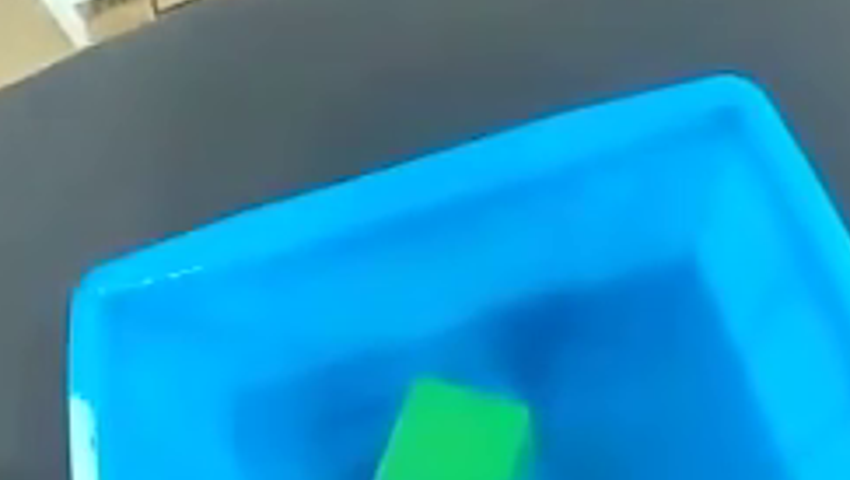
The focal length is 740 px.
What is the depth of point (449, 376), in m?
0.207
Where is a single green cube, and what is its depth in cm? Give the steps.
Pixel: (452, 450)
Opposite edges: (392, 429), (521, 472)
Apparent size = √((521 − 392)² + (472 − 429)²) = 136 px
True size ≈ 3.2 cm
Depth = focal length × true size / apparent size = 740 × 3.2 / 136 = 17.4 cm
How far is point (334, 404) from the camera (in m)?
0.208
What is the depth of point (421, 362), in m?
0.210
